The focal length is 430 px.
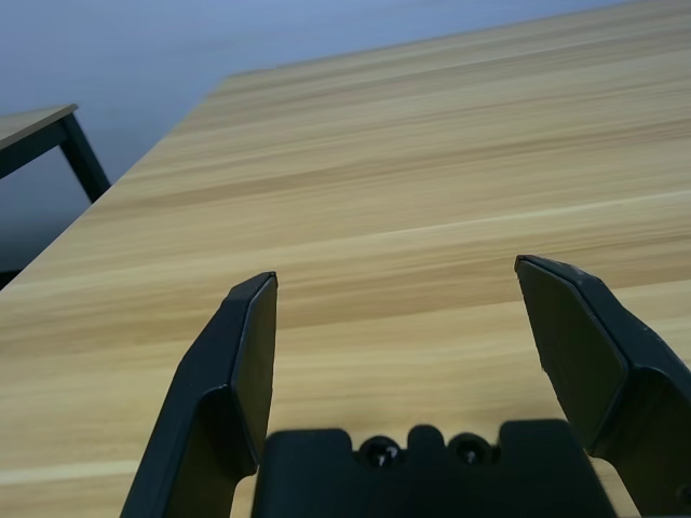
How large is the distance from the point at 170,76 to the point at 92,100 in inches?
7.30

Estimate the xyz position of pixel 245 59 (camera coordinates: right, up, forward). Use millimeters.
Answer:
(-182, 368, 774)

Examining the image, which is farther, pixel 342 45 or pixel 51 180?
pixel 51 180

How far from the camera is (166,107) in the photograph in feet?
2.767

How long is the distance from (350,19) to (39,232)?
36.36 inches

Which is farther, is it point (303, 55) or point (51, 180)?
point (51, 180)

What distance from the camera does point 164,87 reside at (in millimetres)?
823

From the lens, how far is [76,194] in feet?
3.292

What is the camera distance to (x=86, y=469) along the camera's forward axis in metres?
0.167

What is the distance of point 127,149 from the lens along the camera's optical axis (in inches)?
35.69

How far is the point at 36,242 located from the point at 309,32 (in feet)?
2.909

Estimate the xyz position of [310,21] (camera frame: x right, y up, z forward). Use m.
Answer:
(-0.060, 0.412, 0.725)

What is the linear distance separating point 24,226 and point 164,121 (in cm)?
52.3

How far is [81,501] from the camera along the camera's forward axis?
0.157 m

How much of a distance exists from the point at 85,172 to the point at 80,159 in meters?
0.025

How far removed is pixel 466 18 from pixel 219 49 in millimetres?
433

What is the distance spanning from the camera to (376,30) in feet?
2.360

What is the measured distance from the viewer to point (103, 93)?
33.24 inches

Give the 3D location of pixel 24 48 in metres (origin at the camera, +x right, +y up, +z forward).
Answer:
(-0.614, 0.410, 0.813)

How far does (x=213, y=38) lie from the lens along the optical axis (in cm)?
76.0
